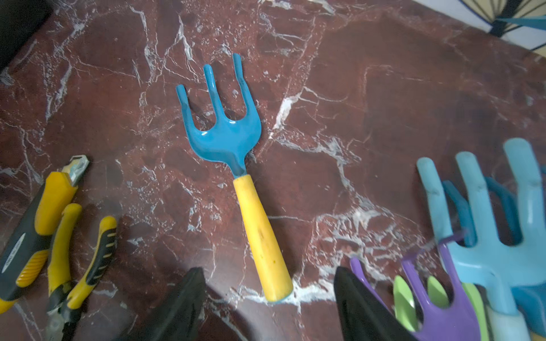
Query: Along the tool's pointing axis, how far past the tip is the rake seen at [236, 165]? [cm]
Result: Roughly 10.3 centimeters
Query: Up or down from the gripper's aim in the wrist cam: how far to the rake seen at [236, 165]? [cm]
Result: Up 0.8 centimeters
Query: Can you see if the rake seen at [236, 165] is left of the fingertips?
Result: Yep
